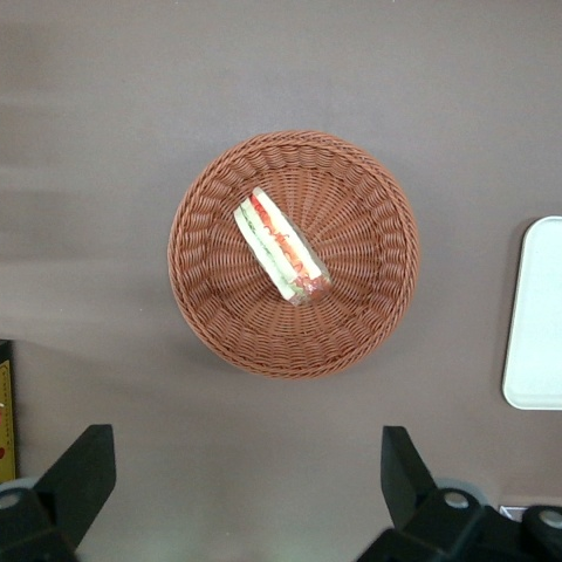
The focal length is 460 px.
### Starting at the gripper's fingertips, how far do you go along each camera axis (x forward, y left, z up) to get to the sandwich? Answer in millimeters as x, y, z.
[319, -7, 96]

